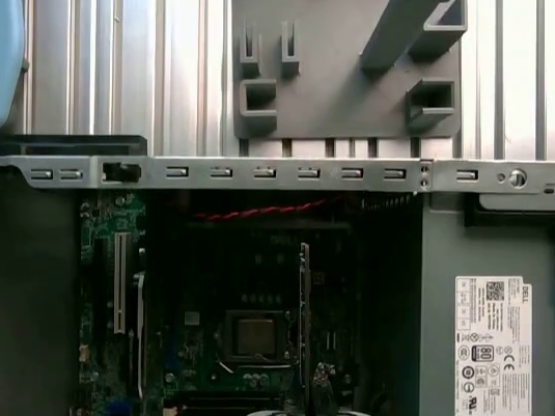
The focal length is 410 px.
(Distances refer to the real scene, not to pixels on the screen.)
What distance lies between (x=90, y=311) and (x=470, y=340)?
11.86 inches

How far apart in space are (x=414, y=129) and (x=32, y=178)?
30.7cm

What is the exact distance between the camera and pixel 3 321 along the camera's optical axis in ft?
0.857

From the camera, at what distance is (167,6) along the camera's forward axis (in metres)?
0.387

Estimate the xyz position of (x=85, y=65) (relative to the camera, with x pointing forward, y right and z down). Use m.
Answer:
(0.383, -0.177, -0.131)

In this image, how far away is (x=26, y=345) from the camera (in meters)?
0.285

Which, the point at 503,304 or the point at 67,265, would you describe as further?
the point at 67,265

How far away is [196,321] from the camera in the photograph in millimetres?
355

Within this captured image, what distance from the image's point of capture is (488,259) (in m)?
0.221

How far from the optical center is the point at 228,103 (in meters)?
0.382

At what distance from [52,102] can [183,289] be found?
8.29 inches

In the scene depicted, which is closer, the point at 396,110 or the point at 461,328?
the point at 461,328

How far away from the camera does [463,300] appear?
0.721 feet

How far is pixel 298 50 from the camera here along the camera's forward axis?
380mm

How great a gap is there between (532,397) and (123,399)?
31.1 cm

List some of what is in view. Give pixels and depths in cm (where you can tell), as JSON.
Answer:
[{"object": "processor socket", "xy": [255, 337], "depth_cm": 35.0}, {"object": "ram", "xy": [304, 307]}]

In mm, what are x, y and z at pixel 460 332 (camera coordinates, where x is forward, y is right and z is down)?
(219, 99, 68)

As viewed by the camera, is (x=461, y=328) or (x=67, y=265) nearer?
(x=461, y=328)
